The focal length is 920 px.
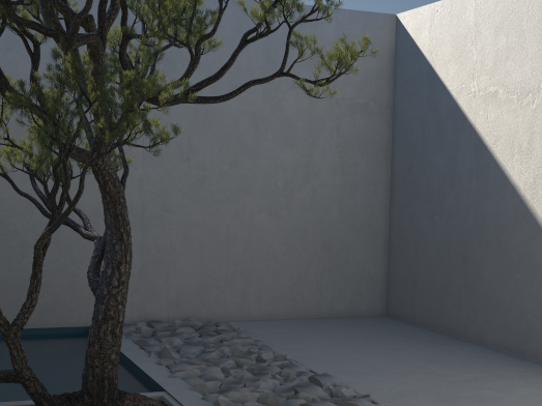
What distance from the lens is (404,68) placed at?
8.18m

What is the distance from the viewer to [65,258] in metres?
7.33

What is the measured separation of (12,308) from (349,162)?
10.3ft

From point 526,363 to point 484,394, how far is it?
1104 millimetres

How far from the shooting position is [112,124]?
3.91 metres

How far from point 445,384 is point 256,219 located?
279 cm

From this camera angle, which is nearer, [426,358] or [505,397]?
[505,397]

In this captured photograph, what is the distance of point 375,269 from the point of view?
27.4 feet

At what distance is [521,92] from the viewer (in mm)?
6605

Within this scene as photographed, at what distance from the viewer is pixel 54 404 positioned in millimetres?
4435

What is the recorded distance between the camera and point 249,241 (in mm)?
7901

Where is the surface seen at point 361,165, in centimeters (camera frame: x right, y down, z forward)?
(81, -34, 826)

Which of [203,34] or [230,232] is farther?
[230,232]

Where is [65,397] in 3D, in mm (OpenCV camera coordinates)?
(-1030, 977, 4606)

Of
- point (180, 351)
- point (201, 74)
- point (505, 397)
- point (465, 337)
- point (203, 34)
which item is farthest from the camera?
point (201, 74)

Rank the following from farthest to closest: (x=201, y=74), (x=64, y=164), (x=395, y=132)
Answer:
1. (x=395, y=132)
2. (x=201, y=74)
3. (x=64, y=164)

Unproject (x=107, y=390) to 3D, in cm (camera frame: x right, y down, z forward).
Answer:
(-80, 92, 446)

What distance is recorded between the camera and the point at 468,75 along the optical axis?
7.24 m

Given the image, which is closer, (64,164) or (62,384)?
(64,164)

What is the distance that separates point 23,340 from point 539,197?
397 centimetres

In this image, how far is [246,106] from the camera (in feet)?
25.7

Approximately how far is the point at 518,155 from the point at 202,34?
3.59 meters

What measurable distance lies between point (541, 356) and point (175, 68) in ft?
12.1
